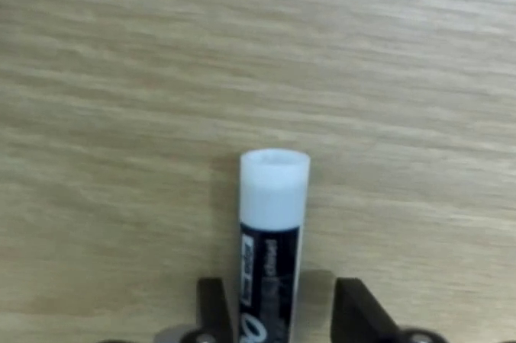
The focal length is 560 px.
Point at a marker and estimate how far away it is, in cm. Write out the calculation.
Position in the image: (270, 275)
Edges: (239, 268), (299, 273)
Size in the image = √((299 − 239)² + (273 − 268)²) = 60 px
Real size ≈ 1.7 cm
Depth = focal length × real size / size in the image = 560 × 1.7 / 60 = 15.9 cm
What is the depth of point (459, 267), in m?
0.18
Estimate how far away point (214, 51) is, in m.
0.14
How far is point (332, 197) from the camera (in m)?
0.16
